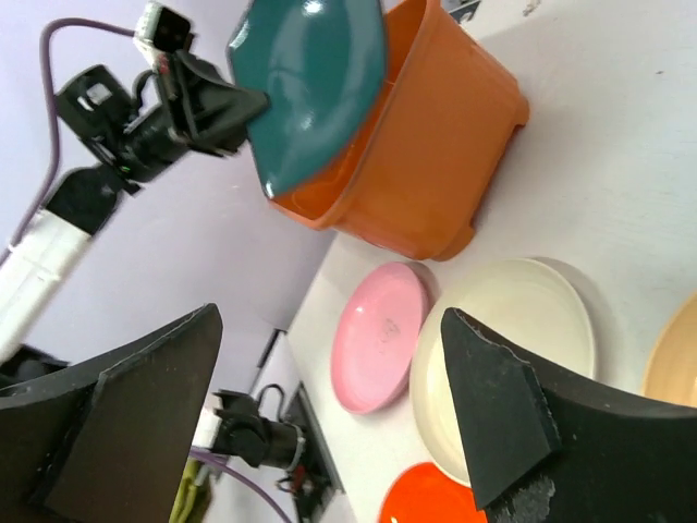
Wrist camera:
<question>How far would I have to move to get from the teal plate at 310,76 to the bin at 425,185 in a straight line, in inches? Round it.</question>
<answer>6 in</answer>
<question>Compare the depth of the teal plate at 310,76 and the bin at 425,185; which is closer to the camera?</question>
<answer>the teal plate</answer>
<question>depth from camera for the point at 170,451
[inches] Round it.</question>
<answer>4 in</answer>
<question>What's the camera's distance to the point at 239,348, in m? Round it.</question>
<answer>0.92 m</answer>
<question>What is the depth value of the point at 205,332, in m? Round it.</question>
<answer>0.13 m</answer>
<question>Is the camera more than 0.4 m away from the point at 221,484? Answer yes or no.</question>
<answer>yes</answer>
